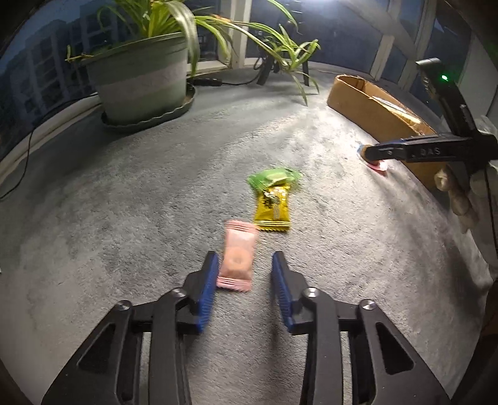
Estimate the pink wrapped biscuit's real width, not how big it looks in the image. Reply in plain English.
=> Probably around 2 centimeters.
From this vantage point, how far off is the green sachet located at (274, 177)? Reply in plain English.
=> 16 centimeters, roughly.
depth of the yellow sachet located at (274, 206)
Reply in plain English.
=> Depth: 15 centimeters.
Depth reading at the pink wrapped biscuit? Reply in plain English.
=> It's roughly 12 centimeters from the lens.
